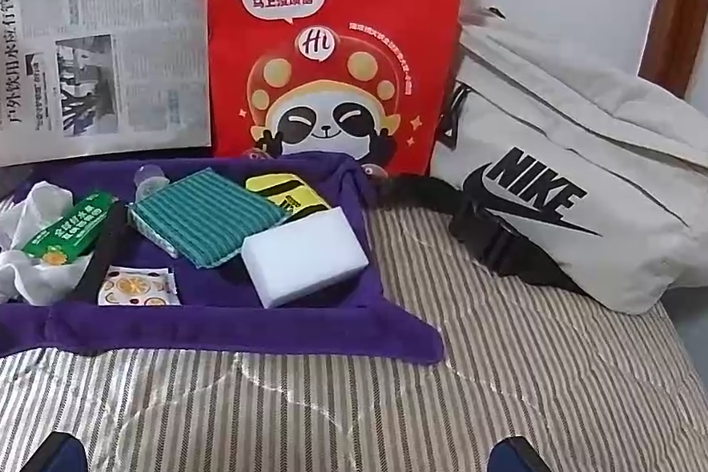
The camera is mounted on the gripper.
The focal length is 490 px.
comparing the white sponge block located at x=307, y=255 and the red panda bag located at x=333, y=23, the one that's actually smaller is the white sponge block.
If the white Nike bag located at x=591, y=160 were picked up and set down at the red panda bag located at x=333, y=23, it would have traveled across the image to the left.
Looking at the image, the white Nike bag located at x=591, y=160 is positioned relative to the red panda bag located at x=333, y=23 in this vertical direction: down.
In this photo, the way the white Nike bag located at x=591, y=160 must go, left or right, to reach the white sponge block located at x=307, y=255 is left.
Vertical direction in the photo, the white sponge block located at x=307, y=255 to the red panda bag located at x=333, y=23: up.
